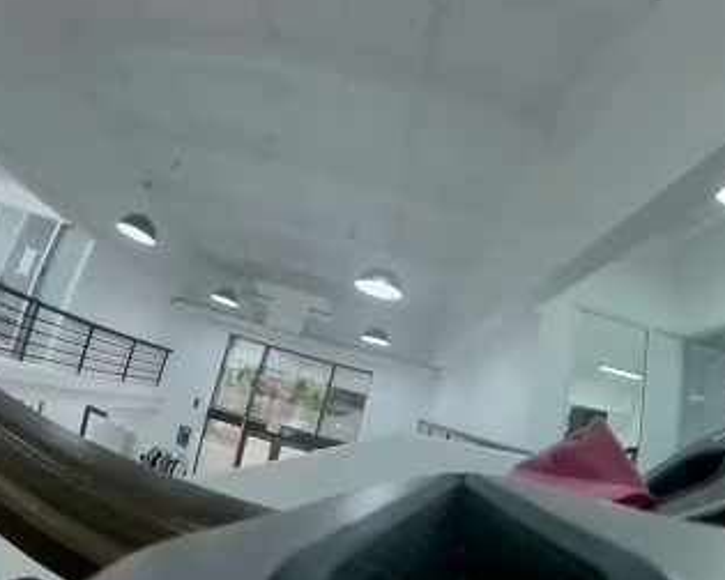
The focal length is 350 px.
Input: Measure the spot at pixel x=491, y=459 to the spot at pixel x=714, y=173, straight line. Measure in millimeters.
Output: About 1494 millimeters.
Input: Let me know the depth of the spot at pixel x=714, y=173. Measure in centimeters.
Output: That's 79.1 centimeters.
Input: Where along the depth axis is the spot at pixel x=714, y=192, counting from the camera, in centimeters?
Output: The spot at pixel x=714, y=192 sits about 85.1 centimeters away.
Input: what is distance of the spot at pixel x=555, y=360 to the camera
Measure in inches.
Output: The camera is 93.9 inches from the spot at pixel x=555, y=360.
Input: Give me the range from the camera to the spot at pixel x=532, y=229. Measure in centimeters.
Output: Around 244.8 centimeters.
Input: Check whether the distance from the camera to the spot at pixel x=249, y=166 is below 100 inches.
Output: No
